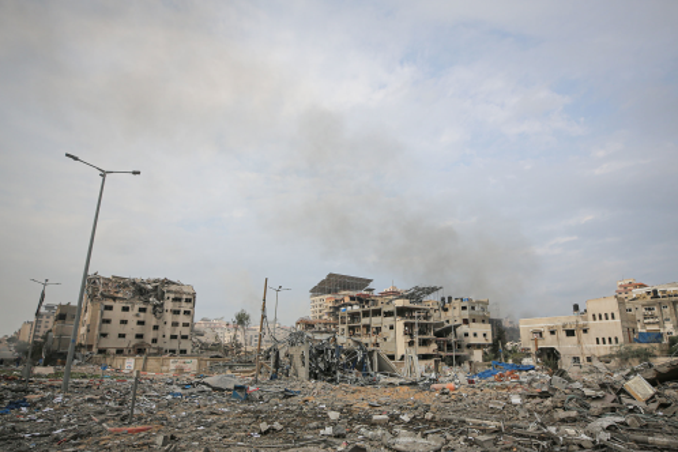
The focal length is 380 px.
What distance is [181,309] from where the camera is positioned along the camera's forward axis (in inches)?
2637

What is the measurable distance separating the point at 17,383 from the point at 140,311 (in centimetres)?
4924

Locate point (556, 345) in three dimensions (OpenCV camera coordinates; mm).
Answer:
(32022, 17728, 51447)

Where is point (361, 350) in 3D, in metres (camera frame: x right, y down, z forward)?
(1.93, 10.29, 29.79)

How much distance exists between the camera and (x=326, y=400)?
54.9ft

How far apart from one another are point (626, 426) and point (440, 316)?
58738 mm

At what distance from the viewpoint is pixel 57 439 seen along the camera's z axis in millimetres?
8689

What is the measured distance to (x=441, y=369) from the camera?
4393 cm

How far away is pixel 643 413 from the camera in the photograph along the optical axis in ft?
35.4

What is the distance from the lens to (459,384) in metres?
24.6

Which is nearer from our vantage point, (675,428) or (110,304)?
(675,428)

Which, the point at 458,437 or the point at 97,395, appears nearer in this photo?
the point at 458,437

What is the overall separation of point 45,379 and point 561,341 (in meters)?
57.4

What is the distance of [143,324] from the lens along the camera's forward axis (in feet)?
204

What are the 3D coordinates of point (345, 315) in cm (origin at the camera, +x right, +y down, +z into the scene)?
(131, 1571, 6374)

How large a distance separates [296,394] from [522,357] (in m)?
45.7

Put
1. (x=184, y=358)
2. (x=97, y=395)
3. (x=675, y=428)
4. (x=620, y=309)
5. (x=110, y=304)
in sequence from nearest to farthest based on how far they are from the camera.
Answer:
1. (x=675, y=428)
2. (x=97, y=395)
3. (x=184, y=358)
4. (x=620, y=309)
5. (x=110, y=304)

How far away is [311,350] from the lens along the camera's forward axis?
27.7m

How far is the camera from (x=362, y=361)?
29.6 m

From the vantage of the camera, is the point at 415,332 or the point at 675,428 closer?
the point at 675,428

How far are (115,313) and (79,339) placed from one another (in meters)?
7.61

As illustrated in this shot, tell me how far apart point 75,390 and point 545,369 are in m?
37.6

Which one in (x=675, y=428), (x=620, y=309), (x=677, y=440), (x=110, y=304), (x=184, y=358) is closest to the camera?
(x=677, y=440)
